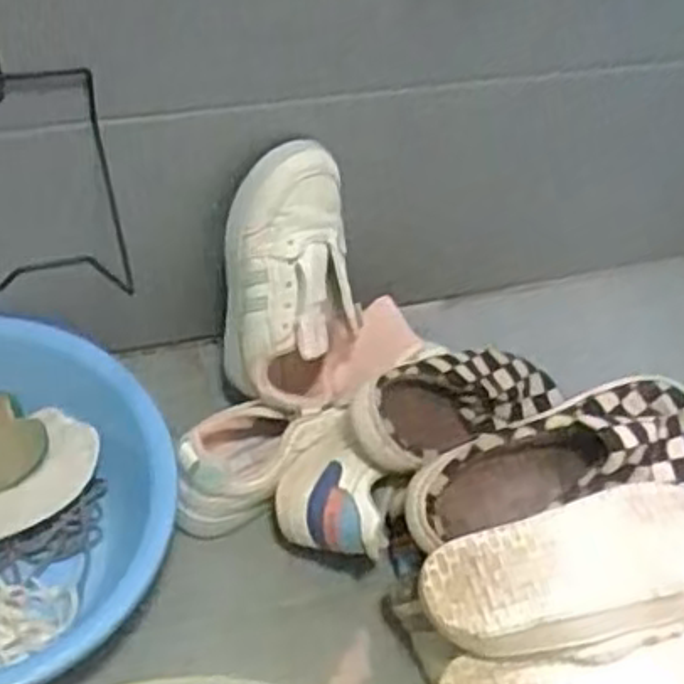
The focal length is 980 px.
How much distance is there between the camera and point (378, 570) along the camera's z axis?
33.90 inches

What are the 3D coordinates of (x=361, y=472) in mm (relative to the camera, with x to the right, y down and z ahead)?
(15, 105, 811)

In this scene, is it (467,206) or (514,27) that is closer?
(514,27)

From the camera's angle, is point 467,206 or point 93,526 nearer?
point 93,526

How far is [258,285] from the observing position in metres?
0.82

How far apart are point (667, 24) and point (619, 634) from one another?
1.681 feet

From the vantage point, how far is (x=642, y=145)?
96.8cm

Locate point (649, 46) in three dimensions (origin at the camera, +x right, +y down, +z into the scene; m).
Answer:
(0.273, -0.263, 0.876)

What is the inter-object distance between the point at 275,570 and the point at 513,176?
1.403 ft

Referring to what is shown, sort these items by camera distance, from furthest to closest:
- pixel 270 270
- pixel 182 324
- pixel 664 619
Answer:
pixel 182 324 → pixel 270 270 → pixel 664 619

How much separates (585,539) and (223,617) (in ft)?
0.96

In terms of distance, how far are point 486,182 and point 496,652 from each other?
0.44 metres

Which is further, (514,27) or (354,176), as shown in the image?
(354,176)

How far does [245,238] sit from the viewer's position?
820 millimetres

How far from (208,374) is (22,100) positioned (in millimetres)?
370

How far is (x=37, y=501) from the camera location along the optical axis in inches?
32.13

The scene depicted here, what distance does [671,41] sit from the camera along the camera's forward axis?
2.888ft

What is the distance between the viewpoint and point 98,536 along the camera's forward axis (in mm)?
835

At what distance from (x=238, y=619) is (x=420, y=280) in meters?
0.39

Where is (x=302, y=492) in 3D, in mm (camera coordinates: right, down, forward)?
(-33, 123, 817)

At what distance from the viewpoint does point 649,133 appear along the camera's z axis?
0.96 meters

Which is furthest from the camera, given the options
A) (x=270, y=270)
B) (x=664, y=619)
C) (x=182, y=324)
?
(x=182, y=324)

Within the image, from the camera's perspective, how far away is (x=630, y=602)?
28.35 inches
